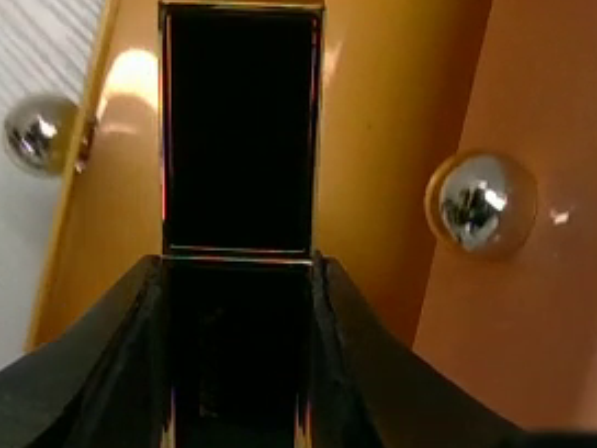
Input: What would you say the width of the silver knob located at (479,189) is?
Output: 2.1 cm
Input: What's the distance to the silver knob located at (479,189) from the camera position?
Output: 17.1 cm
